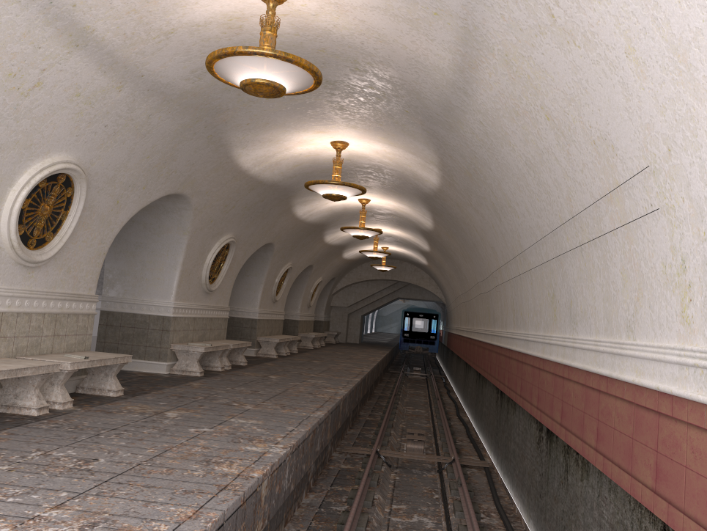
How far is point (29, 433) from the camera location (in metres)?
5.60

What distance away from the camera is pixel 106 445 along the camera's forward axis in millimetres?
5413

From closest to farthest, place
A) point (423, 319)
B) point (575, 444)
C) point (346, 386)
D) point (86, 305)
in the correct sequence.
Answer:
point (575, 444) → point (86, 305) → point (346, 386) → point (423, 319)

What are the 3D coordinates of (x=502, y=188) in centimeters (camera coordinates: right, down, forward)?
(171, -88, 746)

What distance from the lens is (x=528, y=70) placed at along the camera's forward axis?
15.2 ft

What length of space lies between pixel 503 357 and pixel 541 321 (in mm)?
3170

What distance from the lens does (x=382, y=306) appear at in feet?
108

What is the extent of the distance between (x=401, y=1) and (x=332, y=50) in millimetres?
1720

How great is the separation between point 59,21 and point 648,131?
461 cm

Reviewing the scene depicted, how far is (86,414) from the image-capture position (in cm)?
676

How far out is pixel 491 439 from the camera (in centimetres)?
1167

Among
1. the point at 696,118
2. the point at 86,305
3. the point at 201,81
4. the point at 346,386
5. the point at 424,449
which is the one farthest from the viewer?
the point at 424,449

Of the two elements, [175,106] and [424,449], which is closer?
[175,106]

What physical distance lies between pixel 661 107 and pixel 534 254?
4098 millimetres

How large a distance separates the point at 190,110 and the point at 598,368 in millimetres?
5570

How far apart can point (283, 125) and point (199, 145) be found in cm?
127

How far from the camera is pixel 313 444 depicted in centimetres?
743

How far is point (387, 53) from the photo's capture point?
21.1ft

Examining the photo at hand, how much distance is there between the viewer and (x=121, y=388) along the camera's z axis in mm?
8253

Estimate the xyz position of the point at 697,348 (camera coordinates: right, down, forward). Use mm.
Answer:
(1665, 399, 3130)

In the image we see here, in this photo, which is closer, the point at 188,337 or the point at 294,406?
the point at 294,406

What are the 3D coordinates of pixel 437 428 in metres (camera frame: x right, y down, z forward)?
(1.83, 3.58, 14.26)

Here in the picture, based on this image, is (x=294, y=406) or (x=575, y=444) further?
(x=294, y=406)
